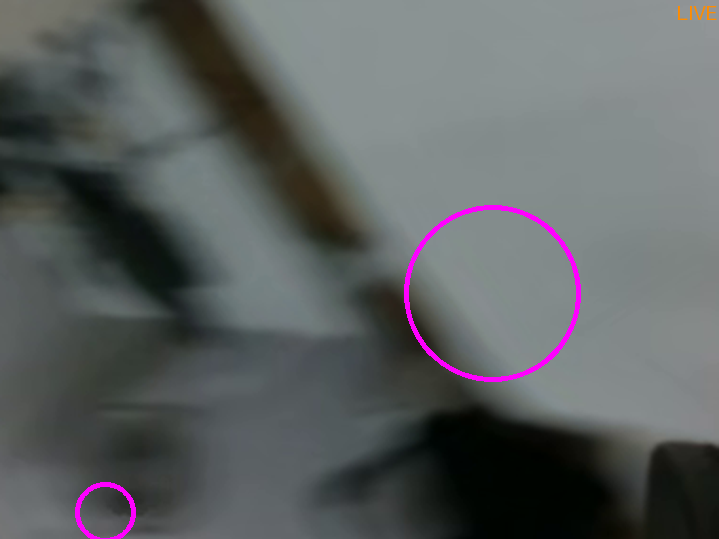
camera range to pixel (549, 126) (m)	0.59
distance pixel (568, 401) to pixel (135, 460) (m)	1.67
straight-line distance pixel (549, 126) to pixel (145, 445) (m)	1.86
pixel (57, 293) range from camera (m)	2.23
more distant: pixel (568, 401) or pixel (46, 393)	pixel (46, 393)
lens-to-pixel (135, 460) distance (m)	2.31
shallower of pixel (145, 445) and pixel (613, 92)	pixel (613, 92)
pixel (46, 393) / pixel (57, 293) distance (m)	0.20
